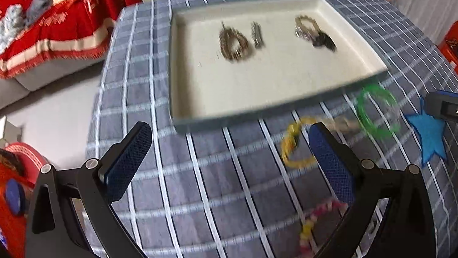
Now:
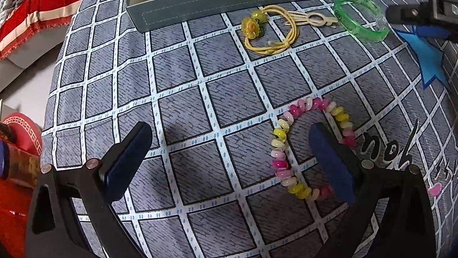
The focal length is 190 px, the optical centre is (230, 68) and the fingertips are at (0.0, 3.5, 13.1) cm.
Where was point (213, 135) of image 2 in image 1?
[258, 235]
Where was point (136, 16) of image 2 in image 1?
[179, 127]
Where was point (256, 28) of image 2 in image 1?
[292, 144]
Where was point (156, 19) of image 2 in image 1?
[198, 126]
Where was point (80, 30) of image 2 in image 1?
[110, 114]
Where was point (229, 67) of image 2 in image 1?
[269, 179]
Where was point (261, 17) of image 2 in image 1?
[297, 131]
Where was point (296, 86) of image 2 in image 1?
[321, 194]
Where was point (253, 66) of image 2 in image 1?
[289, 178]
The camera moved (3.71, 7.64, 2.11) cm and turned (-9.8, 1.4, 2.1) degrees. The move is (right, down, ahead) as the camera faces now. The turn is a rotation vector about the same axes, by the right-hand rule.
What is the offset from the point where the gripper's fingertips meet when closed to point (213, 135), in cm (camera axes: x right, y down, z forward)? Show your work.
Same point in image 1: (258, 235)
Lens distortion: too large to triangulate
Estimated depth ≈ 12.0 cm
Right of the camera ≈ -1.1 cm
Down from the camera ≈ 4.4 cm
Offset = (right, down, depth) − fingertips = (-1.1, 4.4, 12.0) − (0.0, 3.5, 13.1) = (-1.1, 0.9, -1.1) cm
Would the fingertips close on that exact spot? yes
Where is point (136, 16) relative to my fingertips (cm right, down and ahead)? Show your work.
Same point in image 1: (179, 127)
Lens distortion: too large to triangulate
Estimated depth ≈ 15.7 cm
Right of the camera ≈ -8.7 cm
Down from the camera ≈ -4.9 cm
Offset = (right, down, depth) − fingertips = (-8.7, -4.9, 15.7) − (0.0, 3.5, 13.1) = (-8.7, -8.4, 2.6) cm
Would the fingertips close on that exact spot? no
